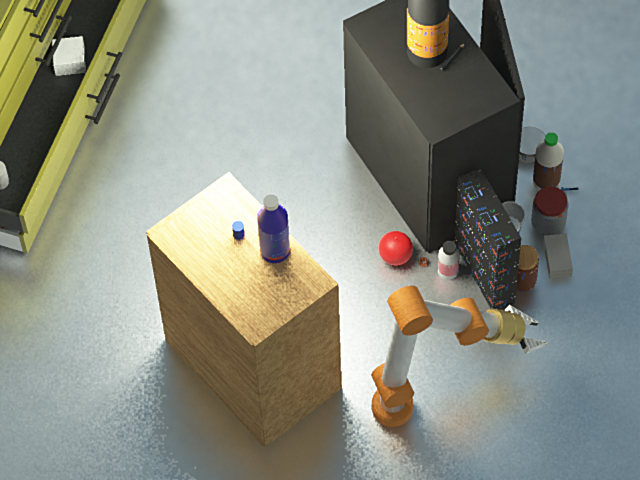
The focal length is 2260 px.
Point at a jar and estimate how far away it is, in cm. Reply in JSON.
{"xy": [549, 211], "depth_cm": 514.5}
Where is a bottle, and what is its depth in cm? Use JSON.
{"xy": [448, 261], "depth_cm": 510.6}
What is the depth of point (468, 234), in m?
5.070
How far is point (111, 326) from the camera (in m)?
5.133
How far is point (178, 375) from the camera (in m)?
5.065
